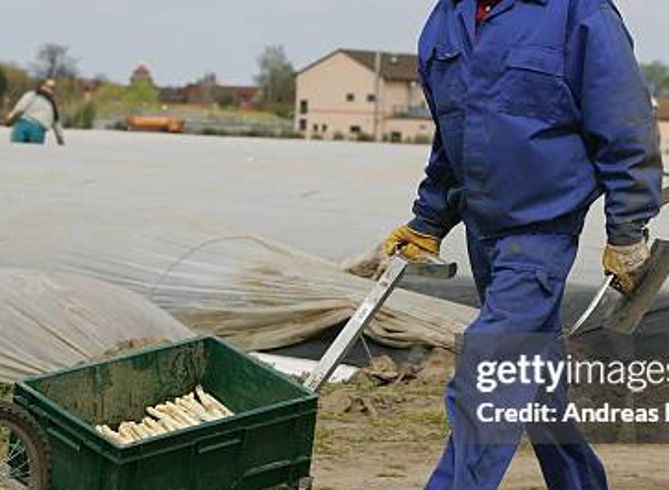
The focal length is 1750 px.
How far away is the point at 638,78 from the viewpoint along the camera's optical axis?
5043 mm

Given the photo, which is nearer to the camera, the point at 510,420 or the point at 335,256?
the point at 510,420

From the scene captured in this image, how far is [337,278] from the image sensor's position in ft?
36.0

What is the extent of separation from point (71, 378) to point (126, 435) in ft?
0.80

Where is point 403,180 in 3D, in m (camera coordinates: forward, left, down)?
(20.60, -0.82, -0.76)

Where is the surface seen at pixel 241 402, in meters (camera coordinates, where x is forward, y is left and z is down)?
(5.56, 0.30, 0.50)

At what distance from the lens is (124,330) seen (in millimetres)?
8964

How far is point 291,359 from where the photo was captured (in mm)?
10439

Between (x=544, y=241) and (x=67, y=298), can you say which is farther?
(x=67, y=298)

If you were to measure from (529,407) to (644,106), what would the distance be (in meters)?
0.93

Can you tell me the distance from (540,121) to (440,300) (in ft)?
20.6

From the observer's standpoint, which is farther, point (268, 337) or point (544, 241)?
point (268, 337)

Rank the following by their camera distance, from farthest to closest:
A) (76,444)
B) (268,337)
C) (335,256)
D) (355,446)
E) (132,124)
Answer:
1. (132,124)
2. (335,256)
3. (268,337)
4. (355,446)
5. (76,444)

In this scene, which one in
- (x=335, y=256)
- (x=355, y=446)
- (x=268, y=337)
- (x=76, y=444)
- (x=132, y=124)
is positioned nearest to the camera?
(x=76, y=444)

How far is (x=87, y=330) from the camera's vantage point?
889cm

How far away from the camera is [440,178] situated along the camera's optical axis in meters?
5.49

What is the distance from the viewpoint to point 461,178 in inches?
206

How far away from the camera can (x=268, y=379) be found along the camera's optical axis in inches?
214

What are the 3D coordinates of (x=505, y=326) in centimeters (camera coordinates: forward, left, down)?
(497, -49, 23)

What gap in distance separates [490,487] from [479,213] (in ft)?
2.64

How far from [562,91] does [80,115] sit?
177 feet

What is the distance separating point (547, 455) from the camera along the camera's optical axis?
17.2 feet

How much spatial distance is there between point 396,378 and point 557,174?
492cm
